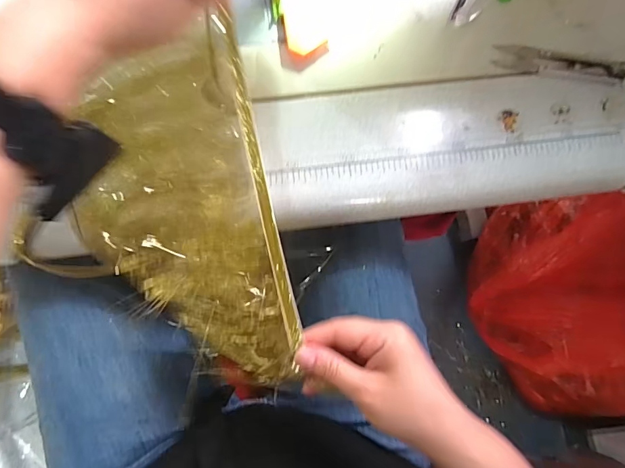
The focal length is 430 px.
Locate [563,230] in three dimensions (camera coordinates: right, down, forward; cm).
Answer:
(52.1, -0.7, 95.0)

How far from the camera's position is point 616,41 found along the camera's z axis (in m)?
0.432

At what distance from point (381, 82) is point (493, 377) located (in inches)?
37.85

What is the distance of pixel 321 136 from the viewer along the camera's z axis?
15.16 inches

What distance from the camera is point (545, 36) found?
1.411ft

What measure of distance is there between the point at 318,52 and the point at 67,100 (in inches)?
9.36

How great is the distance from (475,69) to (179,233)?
1.015ft

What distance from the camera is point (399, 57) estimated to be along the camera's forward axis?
1.329ft

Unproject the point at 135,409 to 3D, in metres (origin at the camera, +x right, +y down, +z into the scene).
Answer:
(-0.190, 0.189, 0.442)

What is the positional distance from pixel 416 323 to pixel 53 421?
0.407m

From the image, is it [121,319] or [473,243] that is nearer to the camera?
[121,319]

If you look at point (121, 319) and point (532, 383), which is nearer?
point (121, 319)

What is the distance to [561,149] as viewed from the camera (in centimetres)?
41.5

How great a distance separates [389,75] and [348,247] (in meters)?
0.180

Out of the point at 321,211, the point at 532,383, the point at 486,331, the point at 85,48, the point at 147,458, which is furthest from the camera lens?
the point at 532,383

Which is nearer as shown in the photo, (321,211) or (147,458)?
(321,211)

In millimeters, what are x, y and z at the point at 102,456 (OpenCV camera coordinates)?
(-218, 231, 423)

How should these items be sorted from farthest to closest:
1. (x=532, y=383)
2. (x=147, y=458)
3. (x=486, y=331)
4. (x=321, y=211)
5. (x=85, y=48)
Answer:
(x=532, y=383)
(x=486, y=331)
(x=147, y=458)
(x=321, y=211)
(x=85, y=48)

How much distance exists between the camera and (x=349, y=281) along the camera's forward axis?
0.475 m

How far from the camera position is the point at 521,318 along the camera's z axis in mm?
864

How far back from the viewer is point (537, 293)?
848 millimetres

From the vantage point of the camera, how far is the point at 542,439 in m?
1.096

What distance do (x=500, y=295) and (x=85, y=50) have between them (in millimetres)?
853
